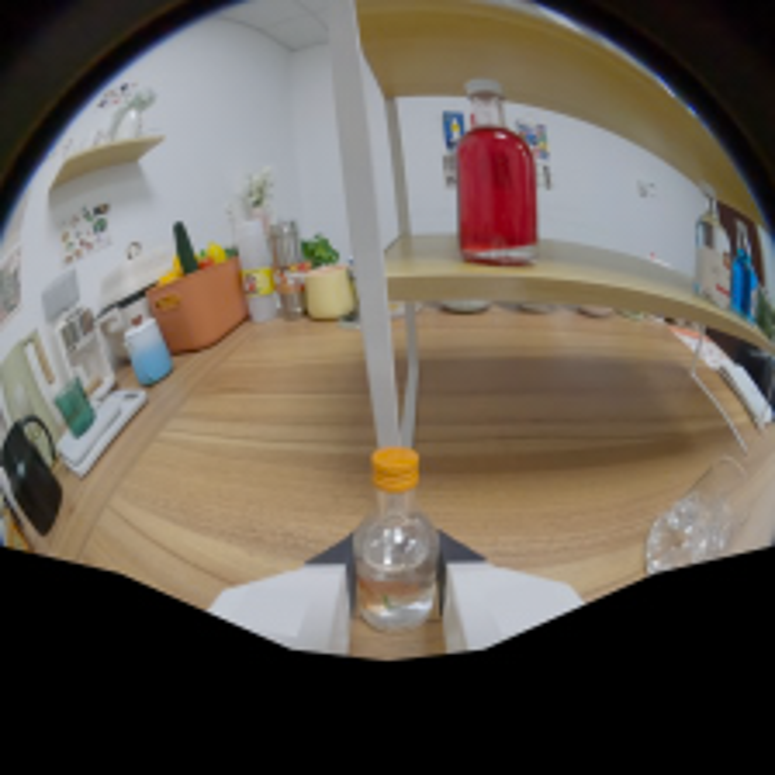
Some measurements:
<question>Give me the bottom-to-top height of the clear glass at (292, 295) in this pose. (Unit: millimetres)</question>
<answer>~67mm</answer>
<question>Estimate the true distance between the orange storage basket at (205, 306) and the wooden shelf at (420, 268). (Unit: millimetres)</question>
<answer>~504mm</answer>
